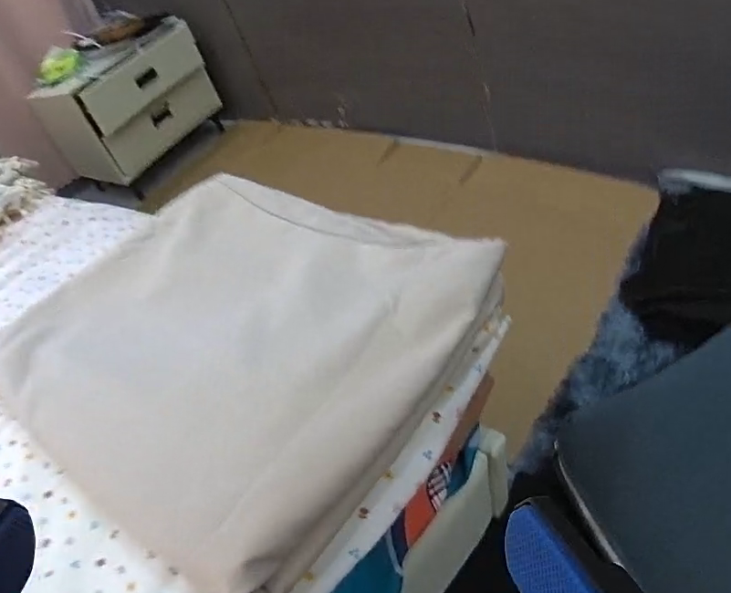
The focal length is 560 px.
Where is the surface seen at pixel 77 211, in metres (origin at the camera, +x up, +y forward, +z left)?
(0.130, 0.729, 0.409)

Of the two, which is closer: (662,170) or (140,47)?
(662,170)

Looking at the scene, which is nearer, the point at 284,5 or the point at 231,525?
the point at 231,525

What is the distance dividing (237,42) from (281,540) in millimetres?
1546

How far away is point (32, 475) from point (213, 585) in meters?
0.236

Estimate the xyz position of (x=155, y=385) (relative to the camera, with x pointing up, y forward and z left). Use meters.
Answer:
(-0.065, 0.389, 0.153)

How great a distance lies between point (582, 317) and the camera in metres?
0.904

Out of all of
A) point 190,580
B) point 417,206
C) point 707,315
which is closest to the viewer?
point 190,580

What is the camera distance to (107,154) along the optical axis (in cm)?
147.6

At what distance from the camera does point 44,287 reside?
23.76 inches

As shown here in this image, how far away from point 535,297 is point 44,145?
160.8 centimetres

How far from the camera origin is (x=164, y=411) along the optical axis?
368 millimetres

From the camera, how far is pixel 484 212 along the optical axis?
1151mm

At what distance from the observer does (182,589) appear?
31.2 cm

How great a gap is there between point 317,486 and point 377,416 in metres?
0.059

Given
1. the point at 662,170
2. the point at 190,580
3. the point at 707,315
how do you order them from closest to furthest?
the point at 190,580 < the point at 707,315 < the point at 662,170

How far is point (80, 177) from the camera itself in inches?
70.63

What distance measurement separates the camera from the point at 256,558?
27.4cm

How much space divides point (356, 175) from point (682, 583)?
3.720 feet

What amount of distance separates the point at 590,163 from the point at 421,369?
0.973 metres

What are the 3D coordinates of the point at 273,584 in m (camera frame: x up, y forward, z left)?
(-0.163, 0.287, 0.048)

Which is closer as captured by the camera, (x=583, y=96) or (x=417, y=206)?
(x=583, y=96)

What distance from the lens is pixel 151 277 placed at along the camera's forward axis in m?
0.489
